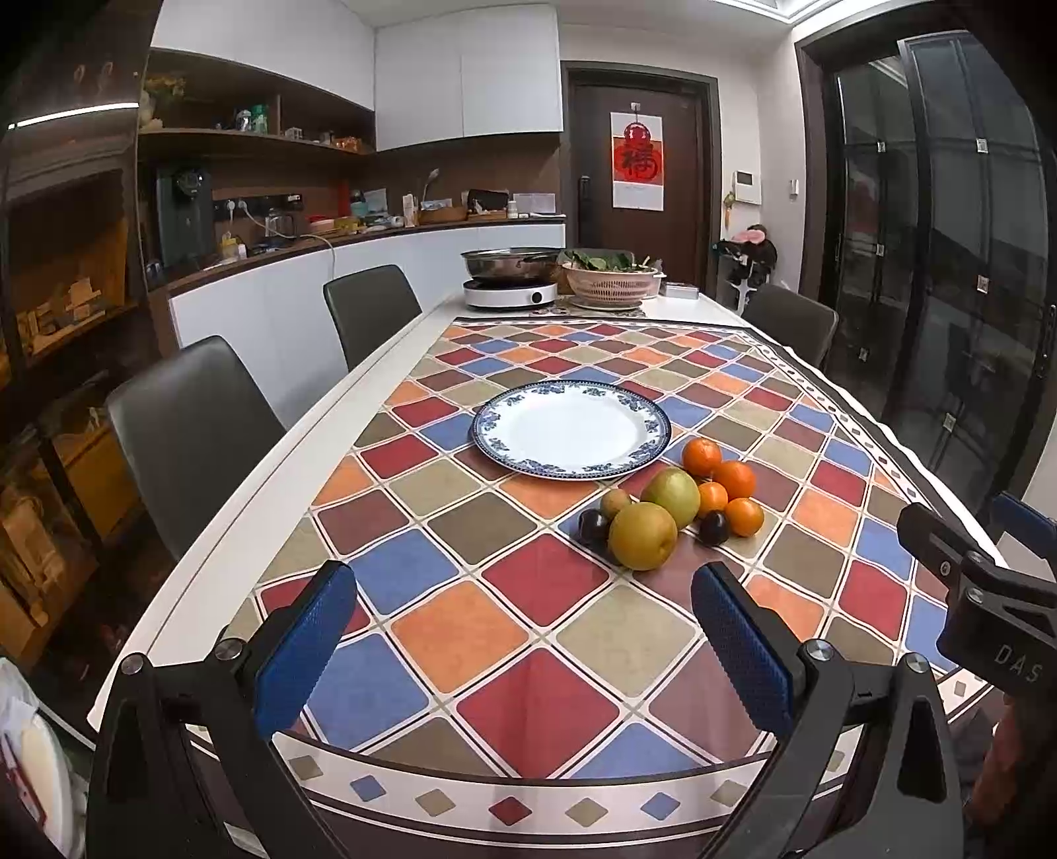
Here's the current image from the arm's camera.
**Express, in the camera's frame, the shift needed to bring the small orange at (702, 454) to the location of the yellow-green round fruit at (644, 532): left/right, up/down, forward/back. In inches, please. Use signs: + is left and up and forward.**
+3.5, -2.0, -3.8

**Is the yellow-green round fruit at (644, 532) too wide to go between the gripper's fingers at their full opening of 1 in? Reply YES or NO.**
YES

